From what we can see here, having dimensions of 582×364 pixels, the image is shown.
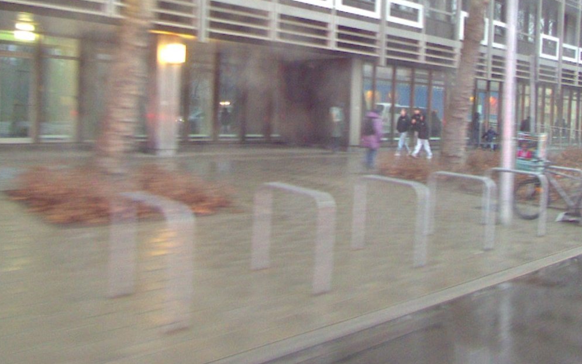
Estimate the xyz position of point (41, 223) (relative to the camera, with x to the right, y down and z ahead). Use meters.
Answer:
(-3.02, 0.48, 6.97)

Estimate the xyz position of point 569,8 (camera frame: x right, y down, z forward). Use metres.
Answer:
(15.61, -9.37, 32.44)

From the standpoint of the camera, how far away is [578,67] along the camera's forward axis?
31.3 meters

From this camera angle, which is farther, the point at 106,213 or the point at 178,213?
the point at 178,213

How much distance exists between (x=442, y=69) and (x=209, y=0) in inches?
521

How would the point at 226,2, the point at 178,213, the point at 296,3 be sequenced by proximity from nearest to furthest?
the point at 178,213, the point at 226,2, the point at 296,3

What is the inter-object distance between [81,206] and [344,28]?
12.6 m

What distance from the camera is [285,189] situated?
10.9m

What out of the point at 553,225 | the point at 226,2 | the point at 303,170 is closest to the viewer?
the point at 553,225

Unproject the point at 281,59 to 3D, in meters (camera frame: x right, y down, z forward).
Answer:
(-0.39, -4.55, 22.23)

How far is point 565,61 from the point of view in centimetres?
2979

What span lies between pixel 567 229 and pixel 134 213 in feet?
20.2

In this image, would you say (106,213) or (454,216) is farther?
(454,216)

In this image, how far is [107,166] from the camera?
8.77 m

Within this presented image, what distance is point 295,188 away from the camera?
11.1 metres

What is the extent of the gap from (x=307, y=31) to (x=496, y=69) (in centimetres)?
1161

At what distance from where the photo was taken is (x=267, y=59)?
21703mm

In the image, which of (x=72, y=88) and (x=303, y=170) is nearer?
(x=303, y=170)

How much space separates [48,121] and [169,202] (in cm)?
1181

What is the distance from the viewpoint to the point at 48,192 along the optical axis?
7799mm

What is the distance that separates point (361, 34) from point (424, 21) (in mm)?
3756

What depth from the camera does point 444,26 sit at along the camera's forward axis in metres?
23.9

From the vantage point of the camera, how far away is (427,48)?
70.1ft
